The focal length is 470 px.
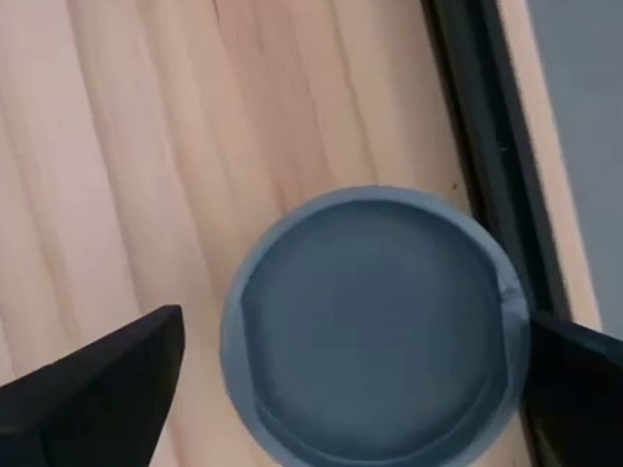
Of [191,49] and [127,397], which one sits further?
[191,49]

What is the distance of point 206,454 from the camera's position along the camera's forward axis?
0.180 metres

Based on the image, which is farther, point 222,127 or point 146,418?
point 222,127

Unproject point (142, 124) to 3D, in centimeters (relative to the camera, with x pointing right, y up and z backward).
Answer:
(-6.5, 4.2, -18.0)

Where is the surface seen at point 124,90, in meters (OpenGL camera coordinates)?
(-0.072, 0.055, -0.180)

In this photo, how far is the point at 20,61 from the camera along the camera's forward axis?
0.178 meters

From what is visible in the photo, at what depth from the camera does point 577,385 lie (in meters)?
0.086

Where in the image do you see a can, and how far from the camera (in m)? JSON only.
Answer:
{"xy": [372, 333], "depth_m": 0.104}

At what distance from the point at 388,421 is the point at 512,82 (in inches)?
5.41

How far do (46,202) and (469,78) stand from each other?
16.8cm

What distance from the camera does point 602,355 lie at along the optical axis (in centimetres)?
8.0

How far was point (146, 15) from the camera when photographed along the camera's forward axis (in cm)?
18.1

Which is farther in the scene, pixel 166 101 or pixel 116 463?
pixel 166 101

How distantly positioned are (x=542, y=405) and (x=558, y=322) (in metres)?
0.018

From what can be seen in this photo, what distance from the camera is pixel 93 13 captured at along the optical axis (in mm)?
180

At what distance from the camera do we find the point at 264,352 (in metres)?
0.103

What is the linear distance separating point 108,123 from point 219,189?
4.9cm

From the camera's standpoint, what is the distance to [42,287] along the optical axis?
0.177m
